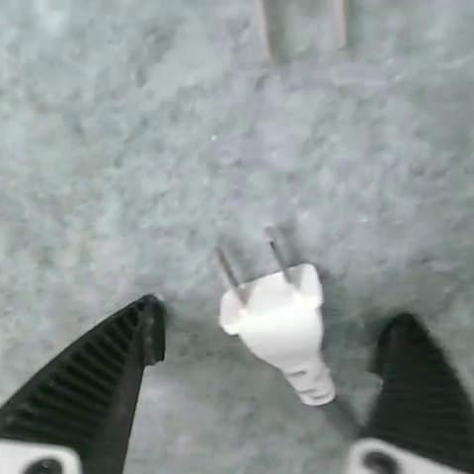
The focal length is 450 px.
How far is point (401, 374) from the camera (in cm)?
9.6
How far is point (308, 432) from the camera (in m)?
0.150
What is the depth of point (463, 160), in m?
0.108
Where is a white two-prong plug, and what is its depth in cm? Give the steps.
Location: (275, 318)
Opposite edges: (223, 329), (321, 316)
Span in pixels = √((321 - 223)² + (329 - 316)²) = 99 px
Real span ≈ 2.6 cm
Distance = focal length × real span / span in pixels = 450 × 2.6 / 99 = 11.8 cm
